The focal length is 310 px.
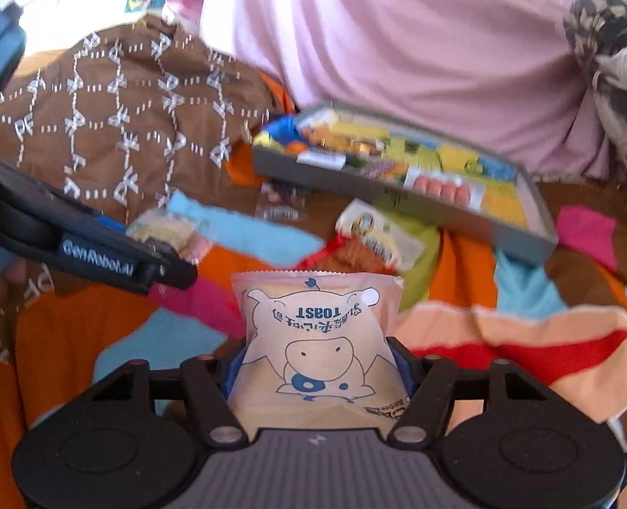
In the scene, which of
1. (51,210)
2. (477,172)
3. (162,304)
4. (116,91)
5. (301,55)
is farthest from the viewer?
(301,55)

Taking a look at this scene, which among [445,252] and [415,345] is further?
[445,252]

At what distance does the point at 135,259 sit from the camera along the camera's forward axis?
0.114 meters

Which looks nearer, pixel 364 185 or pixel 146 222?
pixel 146 222

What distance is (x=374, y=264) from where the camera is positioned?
0.886ft

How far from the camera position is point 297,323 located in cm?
12.6

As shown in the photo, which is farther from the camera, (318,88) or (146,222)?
(318,88)

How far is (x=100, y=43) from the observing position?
0.319m

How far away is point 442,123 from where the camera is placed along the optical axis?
471 mm

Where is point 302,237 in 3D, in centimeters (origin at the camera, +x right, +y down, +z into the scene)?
(-1.0, -1.5, 28.6)

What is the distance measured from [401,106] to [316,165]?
0.898 feet

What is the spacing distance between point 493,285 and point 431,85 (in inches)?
14.70

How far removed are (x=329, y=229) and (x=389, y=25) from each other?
0.420m

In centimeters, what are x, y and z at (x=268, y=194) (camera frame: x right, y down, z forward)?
(-4.9, -6.6, 33.8)

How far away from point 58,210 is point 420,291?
255mm

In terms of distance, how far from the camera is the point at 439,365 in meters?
0.084

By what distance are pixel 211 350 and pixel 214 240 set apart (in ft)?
0.370

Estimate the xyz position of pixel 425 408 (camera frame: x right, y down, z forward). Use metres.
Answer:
(0.026, 0.035, 0.062)

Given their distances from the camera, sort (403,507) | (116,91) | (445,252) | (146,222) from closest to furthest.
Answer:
(403,507) → (146,222) → (445,252) → (116,91)

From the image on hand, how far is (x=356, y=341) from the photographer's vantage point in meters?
0.115

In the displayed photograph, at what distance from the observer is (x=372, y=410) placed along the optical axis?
9.0cm

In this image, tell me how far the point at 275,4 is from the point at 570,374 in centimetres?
65.3

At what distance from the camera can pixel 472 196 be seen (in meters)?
0.299
